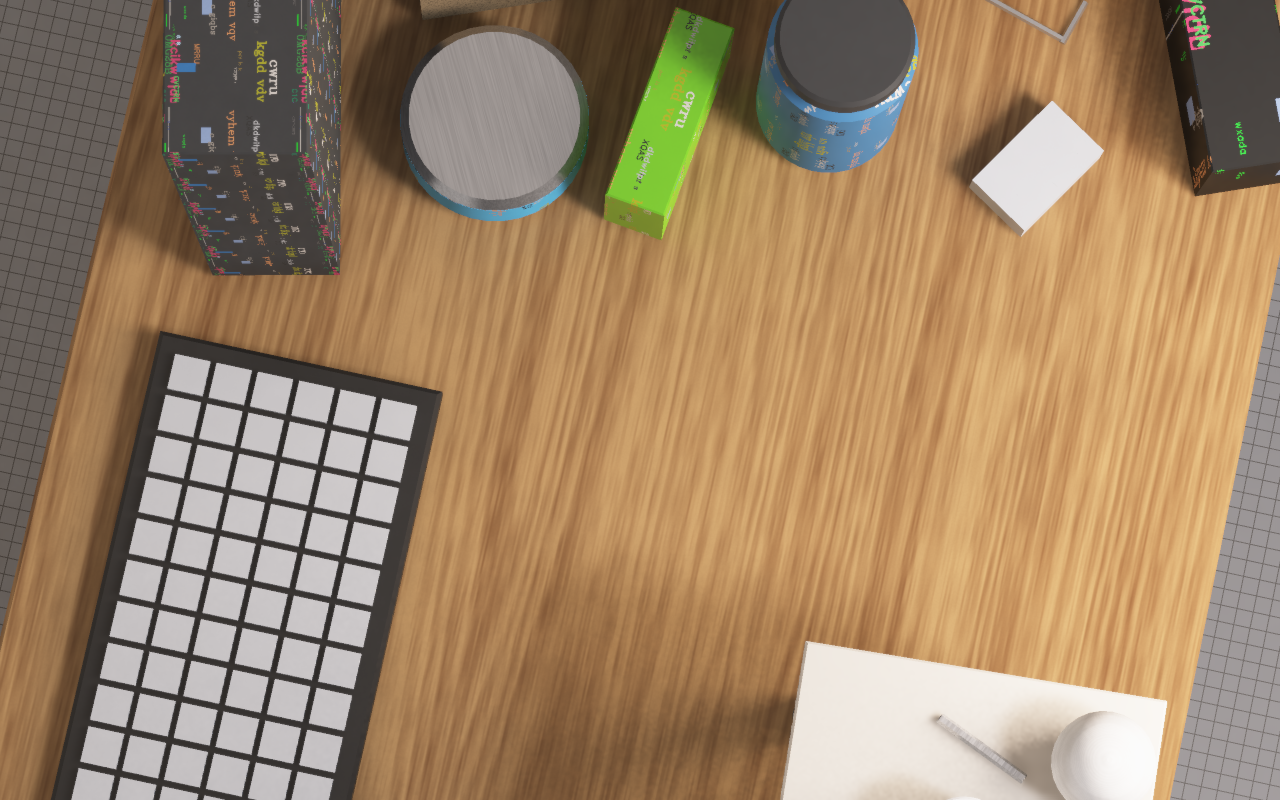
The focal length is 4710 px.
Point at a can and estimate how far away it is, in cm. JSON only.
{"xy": [494, 123], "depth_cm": 211.1}
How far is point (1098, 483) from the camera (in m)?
2.127
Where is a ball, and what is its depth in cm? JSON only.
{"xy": [1103, 758], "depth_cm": 191.0}
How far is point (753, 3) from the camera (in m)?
2.157
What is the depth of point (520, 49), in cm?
211.6
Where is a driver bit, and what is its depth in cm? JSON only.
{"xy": [981, 748], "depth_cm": 194.8}
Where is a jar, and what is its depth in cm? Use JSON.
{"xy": [835, 80], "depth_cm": 201.1}
